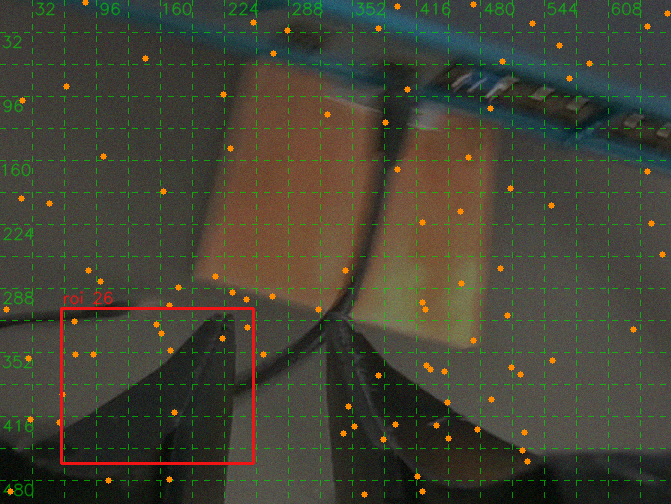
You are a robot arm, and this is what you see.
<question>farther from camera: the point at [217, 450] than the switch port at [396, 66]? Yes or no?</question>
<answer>No.</answer>
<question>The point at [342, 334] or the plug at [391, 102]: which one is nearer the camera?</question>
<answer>point at [342, 334]</answer>
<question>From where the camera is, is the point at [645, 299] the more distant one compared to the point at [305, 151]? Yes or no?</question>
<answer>Yes.</answer>
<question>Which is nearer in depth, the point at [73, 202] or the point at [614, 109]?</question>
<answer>point at [614, 109]</answer>
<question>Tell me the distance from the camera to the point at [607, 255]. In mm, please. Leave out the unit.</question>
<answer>600</answer>
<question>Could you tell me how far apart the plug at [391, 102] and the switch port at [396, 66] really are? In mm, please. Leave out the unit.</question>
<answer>15</answer>
